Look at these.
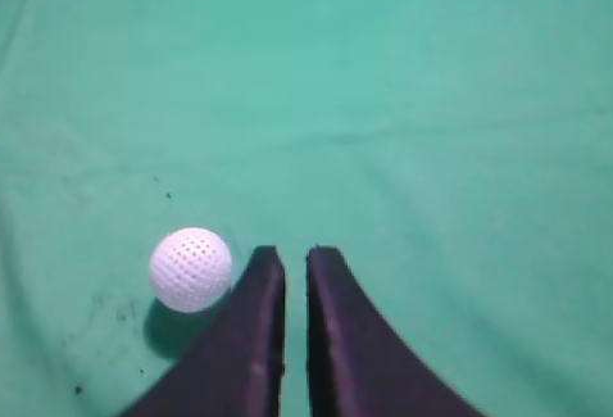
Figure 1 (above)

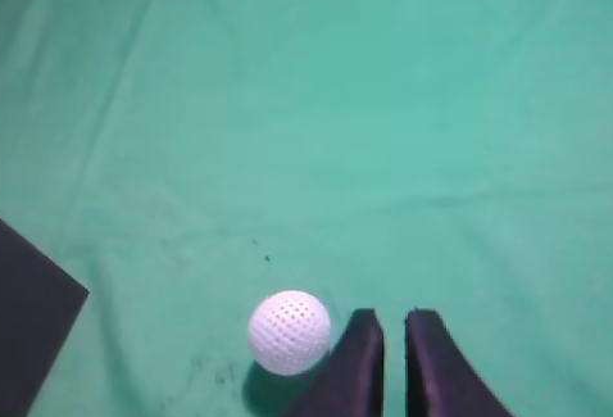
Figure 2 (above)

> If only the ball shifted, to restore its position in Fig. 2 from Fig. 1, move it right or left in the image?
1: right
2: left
1
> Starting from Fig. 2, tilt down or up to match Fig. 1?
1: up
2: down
2
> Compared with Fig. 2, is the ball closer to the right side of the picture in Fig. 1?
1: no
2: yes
1
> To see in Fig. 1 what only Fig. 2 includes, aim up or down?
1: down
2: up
2
